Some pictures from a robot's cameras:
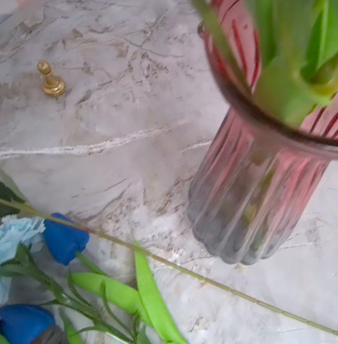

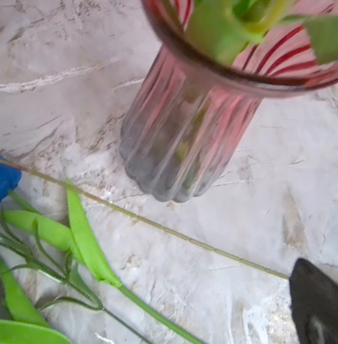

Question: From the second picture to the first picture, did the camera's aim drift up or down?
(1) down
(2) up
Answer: 2

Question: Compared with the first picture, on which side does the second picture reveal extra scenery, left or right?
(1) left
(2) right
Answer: 2

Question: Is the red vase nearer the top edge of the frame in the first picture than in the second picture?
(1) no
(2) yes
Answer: 1

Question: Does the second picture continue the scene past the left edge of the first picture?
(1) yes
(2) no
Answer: 2

